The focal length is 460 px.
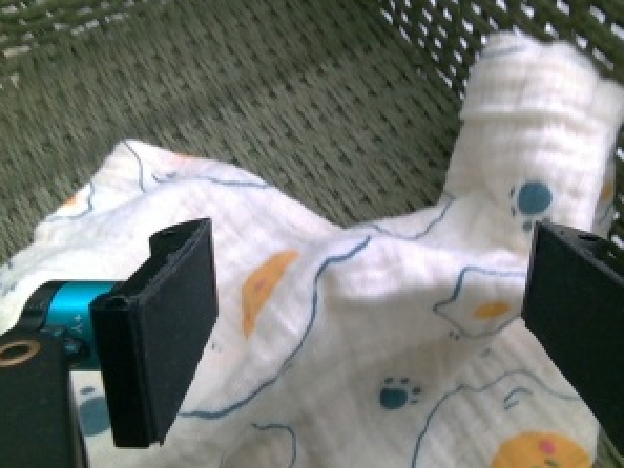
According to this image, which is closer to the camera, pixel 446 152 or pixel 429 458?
pixel 429 458

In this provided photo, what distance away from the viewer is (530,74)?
13.4 cm

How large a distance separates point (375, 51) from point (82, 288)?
211 mm

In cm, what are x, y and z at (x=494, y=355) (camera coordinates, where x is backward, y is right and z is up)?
(-15.4, 6.3, -4.2)

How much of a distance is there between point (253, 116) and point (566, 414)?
183 millimetres

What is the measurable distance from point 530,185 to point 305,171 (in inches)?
4.21

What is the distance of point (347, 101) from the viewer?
23.1 centimetres

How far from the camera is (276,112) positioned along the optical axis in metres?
0.229

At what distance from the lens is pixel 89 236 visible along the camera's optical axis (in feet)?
0.595

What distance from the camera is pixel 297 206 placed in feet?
0.634

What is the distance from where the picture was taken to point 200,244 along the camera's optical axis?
94 mm

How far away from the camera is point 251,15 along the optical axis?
257 mm

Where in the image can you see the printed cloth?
(333,322)

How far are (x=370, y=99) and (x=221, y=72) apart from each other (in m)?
0.080

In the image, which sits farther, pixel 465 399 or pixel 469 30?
pixel 469 30

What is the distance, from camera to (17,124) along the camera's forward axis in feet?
0.740

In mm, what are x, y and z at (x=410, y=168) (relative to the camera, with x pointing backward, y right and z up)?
(-214, 47, 31)

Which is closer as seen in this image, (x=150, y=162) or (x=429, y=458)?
(x=429, y=458)
